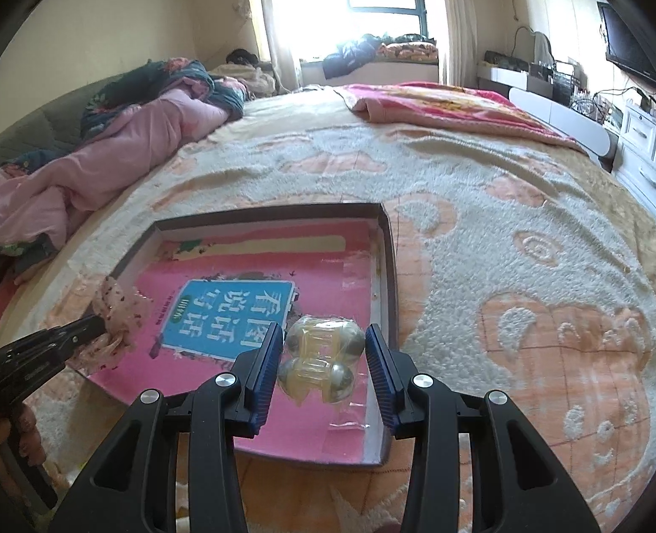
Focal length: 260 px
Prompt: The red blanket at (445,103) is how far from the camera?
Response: The camera sees the red blanket at (445,103) at a depth of 702 millimetres.

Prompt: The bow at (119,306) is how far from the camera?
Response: The camera sees the bow at (119,306) at a depth of 175 millimetres.

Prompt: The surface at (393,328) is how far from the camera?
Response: The camera sees the surface at (393,328) at a depth of 155 millimetres.

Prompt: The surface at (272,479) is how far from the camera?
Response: The camera sees the surface at (272,479) at a depth of 116 millimetres.

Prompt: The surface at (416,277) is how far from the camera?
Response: The camera sees the surface at (416,277) at a depth of 224 millimetres.

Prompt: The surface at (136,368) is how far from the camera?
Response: The camera sees the surface at (136,368) at a depth of 176 millimetres.

